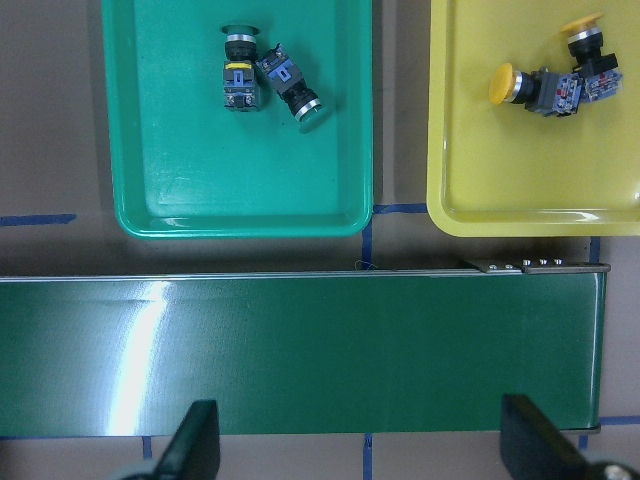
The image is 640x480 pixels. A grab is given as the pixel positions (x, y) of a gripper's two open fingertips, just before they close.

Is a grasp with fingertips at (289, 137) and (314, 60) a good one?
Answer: Yes

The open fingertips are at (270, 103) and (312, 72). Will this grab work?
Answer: Yes

